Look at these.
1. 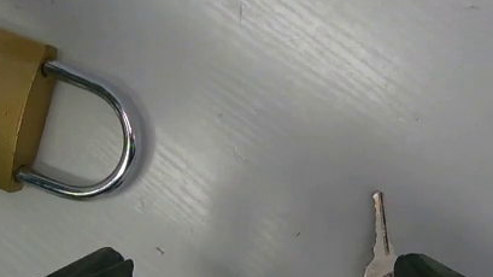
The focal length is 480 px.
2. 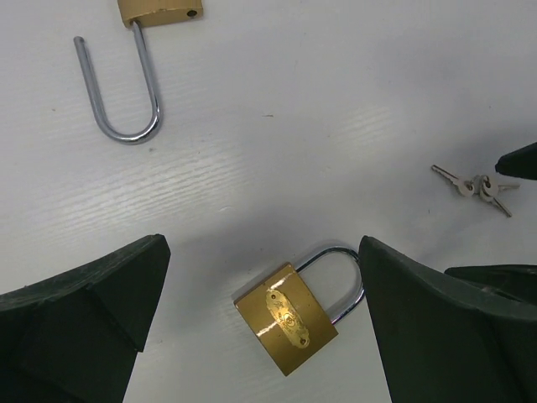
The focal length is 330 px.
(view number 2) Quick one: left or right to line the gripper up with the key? right
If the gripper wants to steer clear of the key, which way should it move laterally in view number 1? left
